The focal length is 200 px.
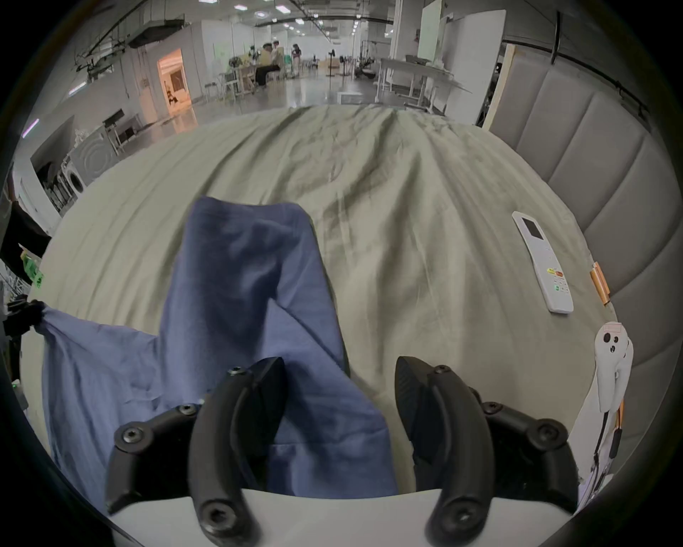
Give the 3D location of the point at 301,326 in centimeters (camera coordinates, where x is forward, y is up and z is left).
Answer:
(13.3, -3.6, 2.7)

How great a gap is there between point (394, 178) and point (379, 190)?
3.6cm

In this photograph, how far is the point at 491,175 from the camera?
0.869ft

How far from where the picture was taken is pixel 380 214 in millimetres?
191

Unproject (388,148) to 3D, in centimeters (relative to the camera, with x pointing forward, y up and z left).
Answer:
(27.5, 19.9, -7.5)

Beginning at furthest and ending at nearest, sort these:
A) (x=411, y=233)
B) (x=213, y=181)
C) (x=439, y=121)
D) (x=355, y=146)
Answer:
1. (x=439, y=121)
2. (x=355, y=146)
3. (x=213, y=181)
4. (x=411, y=233)

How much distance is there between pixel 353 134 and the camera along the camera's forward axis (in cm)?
30.3

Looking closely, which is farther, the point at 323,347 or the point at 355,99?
the point at 355,99

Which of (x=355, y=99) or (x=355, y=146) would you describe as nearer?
(x=355, y=146)

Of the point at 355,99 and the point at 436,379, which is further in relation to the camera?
the point at 355,99

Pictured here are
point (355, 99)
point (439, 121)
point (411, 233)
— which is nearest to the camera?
point (411, 233)

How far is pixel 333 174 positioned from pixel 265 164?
0.102 meters

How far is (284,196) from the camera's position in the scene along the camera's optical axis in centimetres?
20.2

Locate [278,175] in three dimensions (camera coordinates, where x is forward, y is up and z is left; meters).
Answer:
(0.225, 0.122, 0.079)

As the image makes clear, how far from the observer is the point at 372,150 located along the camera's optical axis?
267 millimetres

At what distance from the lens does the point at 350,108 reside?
414 mm

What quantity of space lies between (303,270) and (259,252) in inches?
1.60

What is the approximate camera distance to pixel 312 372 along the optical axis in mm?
116

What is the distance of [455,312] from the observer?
0.140m

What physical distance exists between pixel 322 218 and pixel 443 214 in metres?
0.131

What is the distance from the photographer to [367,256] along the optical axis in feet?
0.537

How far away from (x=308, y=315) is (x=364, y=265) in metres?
0.059
